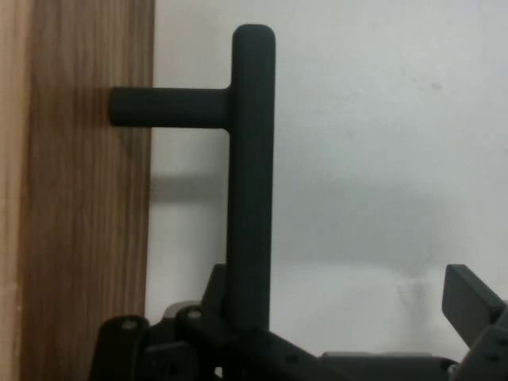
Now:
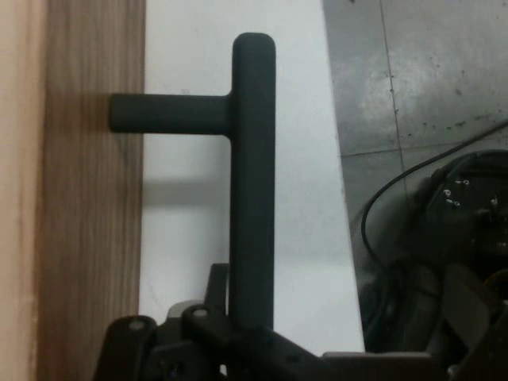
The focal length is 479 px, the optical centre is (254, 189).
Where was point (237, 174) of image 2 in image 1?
moved
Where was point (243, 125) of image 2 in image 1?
moved
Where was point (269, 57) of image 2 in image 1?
moved
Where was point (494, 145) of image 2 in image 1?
out of view
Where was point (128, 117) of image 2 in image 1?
moved
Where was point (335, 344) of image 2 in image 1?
out of view
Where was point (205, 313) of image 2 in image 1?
on the gripper
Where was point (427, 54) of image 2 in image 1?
out of view
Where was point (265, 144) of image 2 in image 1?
moved
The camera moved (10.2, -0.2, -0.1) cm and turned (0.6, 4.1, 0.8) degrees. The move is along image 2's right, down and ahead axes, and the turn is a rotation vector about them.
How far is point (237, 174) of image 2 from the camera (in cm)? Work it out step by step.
Same point in image 1: it moved, so can't triangulate
Depth ≈ 13.2 cm
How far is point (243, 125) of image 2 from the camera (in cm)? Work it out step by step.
Same point in image 1: it moved, so can't triangulate
Depth ≈ 13.3 cm
